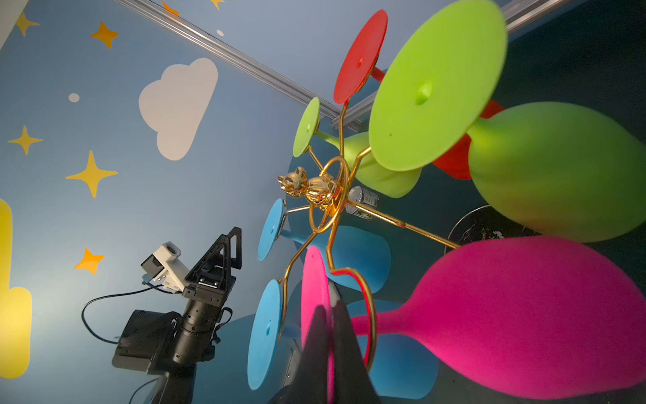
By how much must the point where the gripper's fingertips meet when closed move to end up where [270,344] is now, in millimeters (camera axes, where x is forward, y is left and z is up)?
(81, 41, -65)

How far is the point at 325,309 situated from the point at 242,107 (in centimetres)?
76.8

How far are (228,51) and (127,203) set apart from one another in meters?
0.505

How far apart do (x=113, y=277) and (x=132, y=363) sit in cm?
37.4

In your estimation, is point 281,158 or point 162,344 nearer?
point 162,344

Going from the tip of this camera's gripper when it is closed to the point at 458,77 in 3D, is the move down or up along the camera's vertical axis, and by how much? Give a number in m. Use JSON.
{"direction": "up", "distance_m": 0.091}

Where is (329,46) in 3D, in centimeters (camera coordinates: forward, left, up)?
(57.5, -1.0, 32.6)

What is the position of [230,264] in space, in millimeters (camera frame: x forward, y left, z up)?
(386, 160, -126)

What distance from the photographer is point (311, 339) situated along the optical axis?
0.240 ft

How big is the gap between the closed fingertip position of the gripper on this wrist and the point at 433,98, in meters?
0.100

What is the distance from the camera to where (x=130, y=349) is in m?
0.344

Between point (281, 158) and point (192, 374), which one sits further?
point (281, 158)

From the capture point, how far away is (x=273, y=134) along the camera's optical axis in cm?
78.7

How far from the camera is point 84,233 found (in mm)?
582

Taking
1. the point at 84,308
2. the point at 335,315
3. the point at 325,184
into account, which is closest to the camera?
the point at 335,315

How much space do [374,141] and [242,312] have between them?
2.574ft

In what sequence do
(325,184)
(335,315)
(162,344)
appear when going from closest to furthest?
1. (335,315)
2. (325,184)
3. (162,344)

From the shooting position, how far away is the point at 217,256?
376mm

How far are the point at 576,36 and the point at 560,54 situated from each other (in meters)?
0.024

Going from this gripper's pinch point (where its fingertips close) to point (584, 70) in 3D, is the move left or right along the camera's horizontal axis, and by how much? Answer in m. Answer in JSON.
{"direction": "right", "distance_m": 0.353}

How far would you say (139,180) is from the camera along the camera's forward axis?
0.631m

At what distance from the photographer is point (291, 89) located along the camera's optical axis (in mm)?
788

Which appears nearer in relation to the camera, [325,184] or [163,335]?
[325,184]

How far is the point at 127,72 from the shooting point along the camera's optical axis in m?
0.626

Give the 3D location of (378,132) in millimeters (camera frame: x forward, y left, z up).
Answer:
(137, -32, 29)

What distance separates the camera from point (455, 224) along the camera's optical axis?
399 millimetres

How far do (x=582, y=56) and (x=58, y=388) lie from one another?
1.209 m
